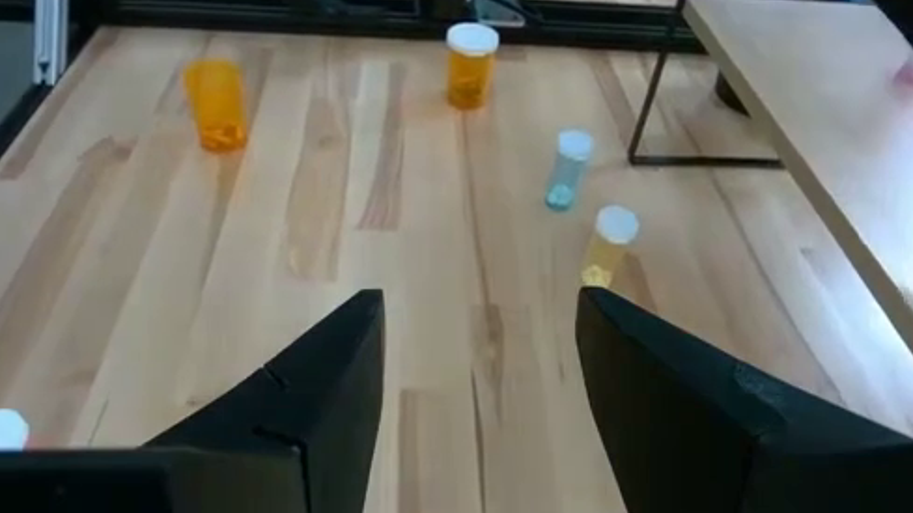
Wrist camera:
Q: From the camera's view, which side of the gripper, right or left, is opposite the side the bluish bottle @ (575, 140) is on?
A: Left.
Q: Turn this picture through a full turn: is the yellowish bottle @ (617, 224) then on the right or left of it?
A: Right.
